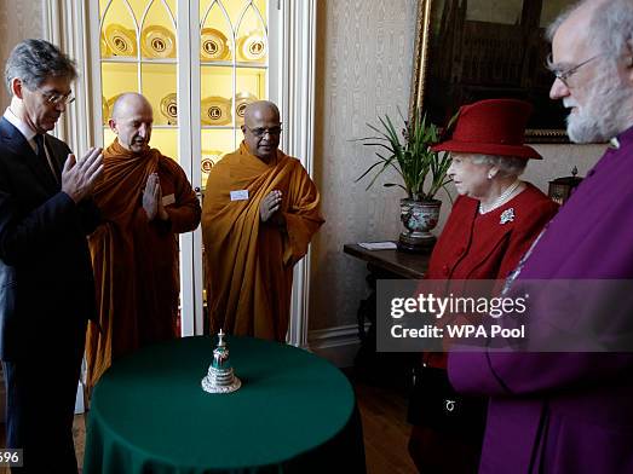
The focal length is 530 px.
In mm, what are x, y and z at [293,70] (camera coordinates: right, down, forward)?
(-135, -974, 3073)

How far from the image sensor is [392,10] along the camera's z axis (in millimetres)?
3229

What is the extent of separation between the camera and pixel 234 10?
9.87ft

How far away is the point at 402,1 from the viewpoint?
3245 mm

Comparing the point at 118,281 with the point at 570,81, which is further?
the point at 118,281

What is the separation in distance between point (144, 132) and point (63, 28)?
0.80m

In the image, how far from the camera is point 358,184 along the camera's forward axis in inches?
133

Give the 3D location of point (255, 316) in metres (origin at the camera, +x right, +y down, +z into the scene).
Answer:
(-0.30, 0.39, 2.60)

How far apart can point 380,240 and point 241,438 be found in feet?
7.55

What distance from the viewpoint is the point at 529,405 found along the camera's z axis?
1.07 meters

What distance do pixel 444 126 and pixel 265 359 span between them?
220 cm

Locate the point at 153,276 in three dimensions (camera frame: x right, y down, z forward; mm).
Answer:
(-741, 178, 2372)

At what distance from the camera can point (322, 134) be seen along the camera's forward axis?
3235 mm

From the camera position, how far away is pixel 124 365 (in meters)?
1.79

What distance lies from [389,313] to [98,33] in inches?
88.3

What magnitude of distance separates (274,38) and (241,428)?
2.36 metres

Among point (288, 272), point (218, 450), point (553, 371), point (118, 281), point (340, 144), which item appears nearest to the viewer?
point (553, 371)

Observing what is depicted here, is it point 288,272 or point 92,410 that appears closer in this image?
point 92,410

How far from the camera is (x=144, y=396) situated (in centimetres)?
159

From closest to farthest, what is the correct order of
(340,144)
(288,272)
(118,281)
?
(118,281)
(288,272)
(340,144)

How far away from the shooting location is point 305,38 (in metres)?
3.03

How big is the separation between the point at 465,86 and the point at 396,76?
51cm

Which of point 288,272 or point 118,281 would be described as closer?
point 118,281
